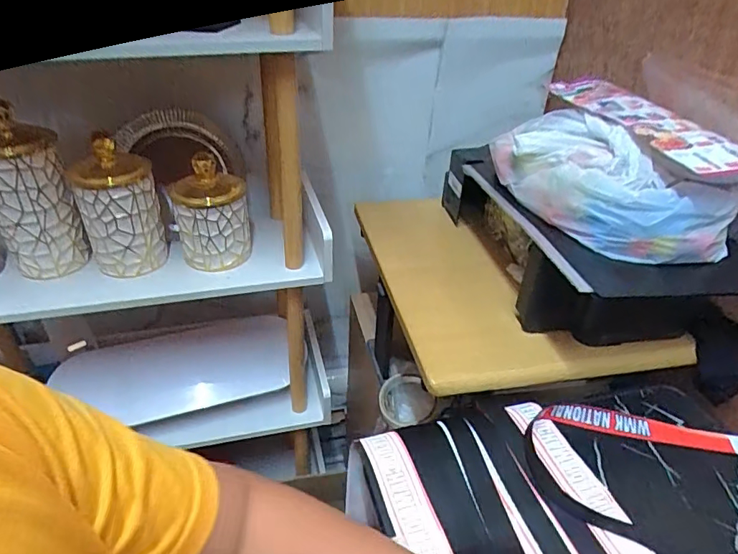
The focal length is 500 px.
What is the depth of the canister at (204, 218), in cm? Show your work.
Edges: (197, 152), (229, 270)
Actual size: about 18.4 cm
Size in the image = sqrt((229 - 197)^2 + (270 - 152)^2) = 122 px
Depth = focal length * actual size / size in the image = 500 * 18.4 / 122 = 75.4 cm
